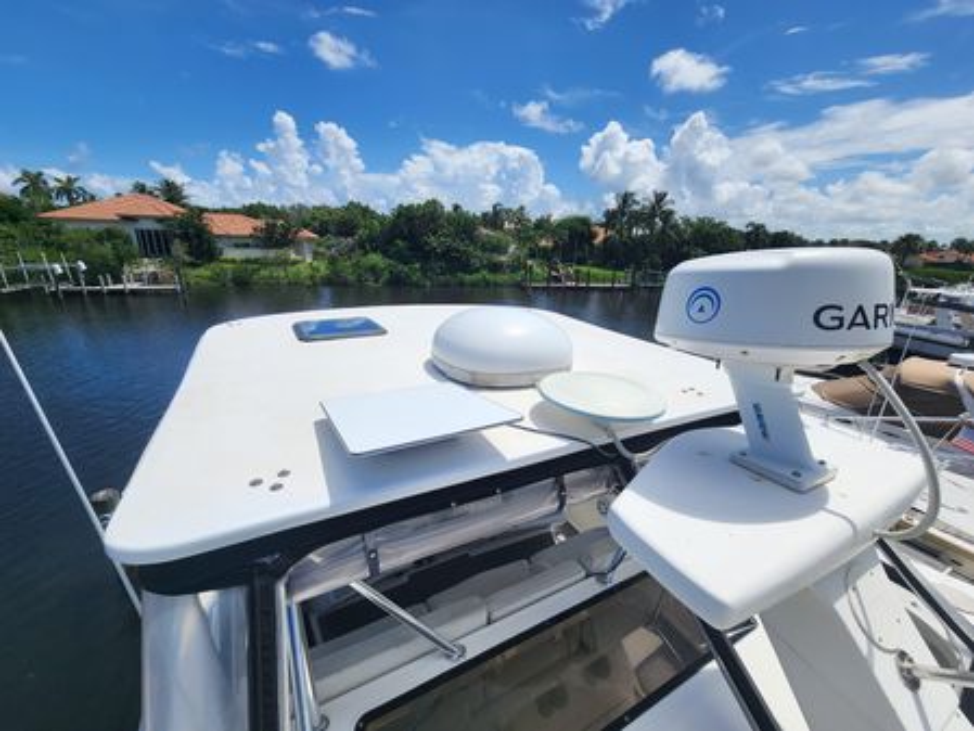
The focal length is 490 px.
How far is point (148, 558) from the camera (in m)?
1.193
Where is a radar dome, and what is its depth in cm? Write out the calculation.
Pixel: (782, 306)
Opposite edges: (660, 311), (892, 302)
Apparent size = √((892 - 660)² + (311 - 302)²) = 232 px
Actual size ≈ 55.1 cm
Distance = focal length · actual size / apparent size = 490 · 55.1 / 232 = 116.4 cm
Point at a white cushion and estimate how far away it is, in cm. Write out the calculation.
Pixel: (482, 584)
Opposite edges: (428, 604), (528, 567)
Apparent size = √((528 - 428)² + (604 - 567)²) = 107 px
Actual size ≈ 47.6 cm
Distance = focal length · actual size / apparent size = 490 · 47.6 / 107 = 218.0 cm
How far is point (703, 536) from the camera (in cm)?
110.8
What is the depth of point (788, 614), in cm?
135.2
